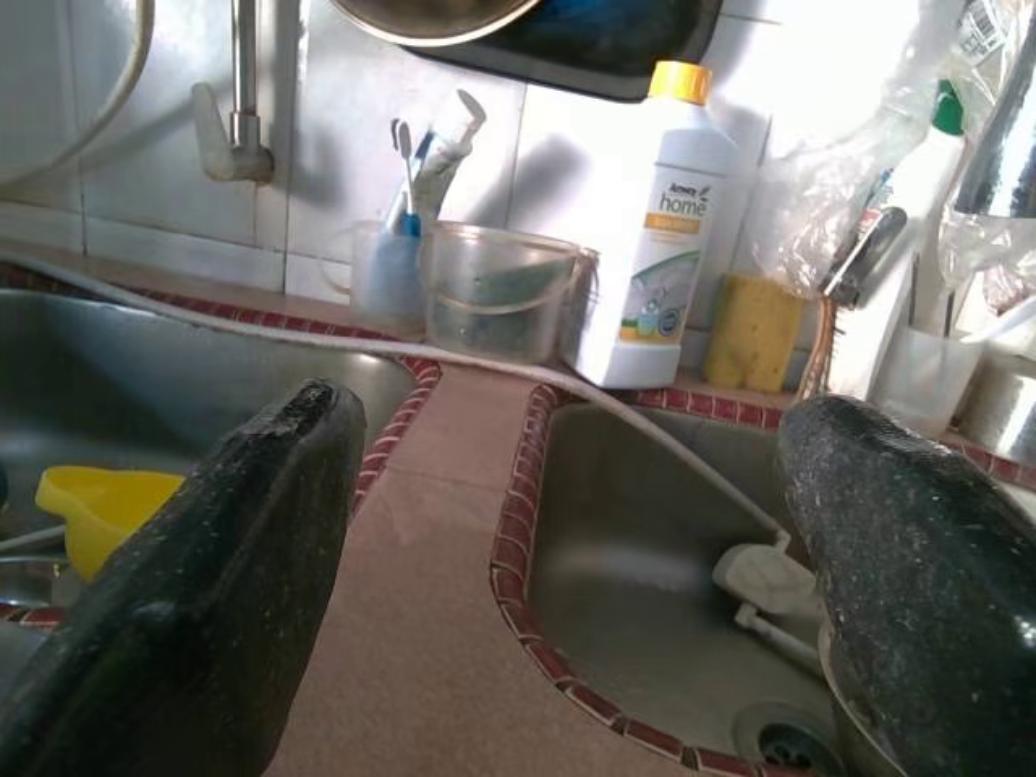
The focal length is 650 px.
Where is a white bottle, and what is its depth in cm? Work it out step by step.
Position in the image: (624, 347)
Endpoints: (607, 386), (695, 64)
Size in the image = √((695 − 607)² + (386 − 64)²) = 334 px
Actual size ≈ 22.6 cm
Distance from the camera = focal length × actual size / size in the image = 650 × 22.6 / 334 = 44.0 cm
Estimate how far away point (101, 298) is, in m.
0.516
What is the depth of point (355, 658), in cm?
20.5
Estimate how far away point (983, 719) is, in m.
0.061
